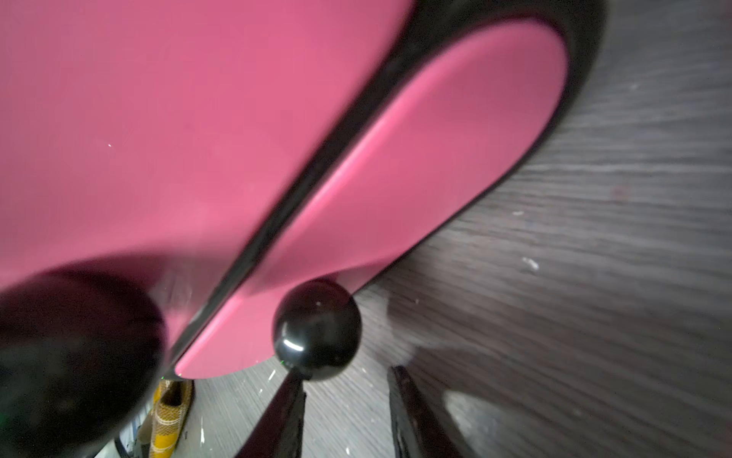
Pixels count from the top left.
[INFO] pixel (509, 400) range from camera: 7.3 centimetres
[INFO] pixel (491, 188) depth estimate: 8.3 centimetres
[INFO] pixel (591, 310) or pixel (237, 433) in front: Pixel (591, 310)
